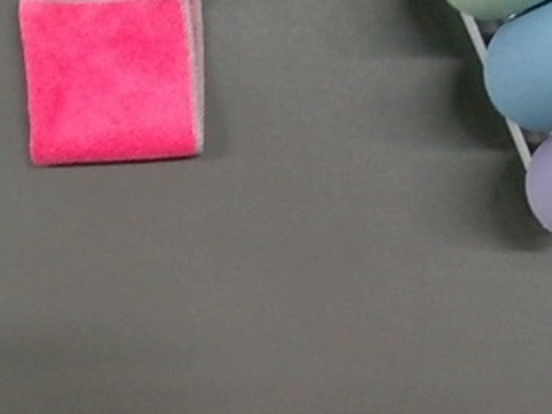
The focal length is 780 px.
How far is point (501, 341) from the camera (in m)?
0.590
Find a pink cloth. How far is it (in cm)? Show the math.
Position in the image: (113, 51)
Edge pixels: (27, 75), (201, 65)
Size in the image = sqrt((201 - 27)**2 + (75 - 65)**2) = 174 px
Physical size ~ 11.9 cm
Depth = focal length * physical size / size in the image = 780 * 11.9 / 174 = 53.3 cm
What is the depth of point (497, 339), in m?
0.590
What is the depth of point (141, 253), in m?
0.577
